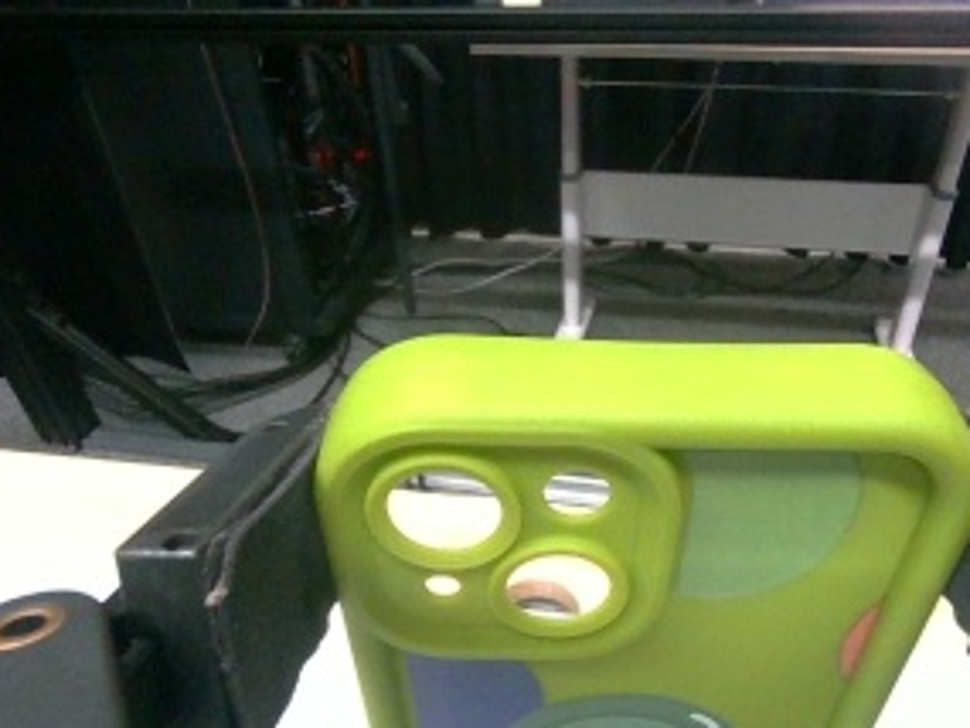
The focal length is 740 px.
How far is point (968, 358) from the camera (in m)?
1.739
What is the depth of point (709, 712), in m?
0.097
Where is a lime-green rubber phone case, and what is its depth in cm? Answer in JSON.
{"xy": [648, 525], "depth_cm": 7.9}
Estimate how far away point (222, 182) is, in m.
1.365
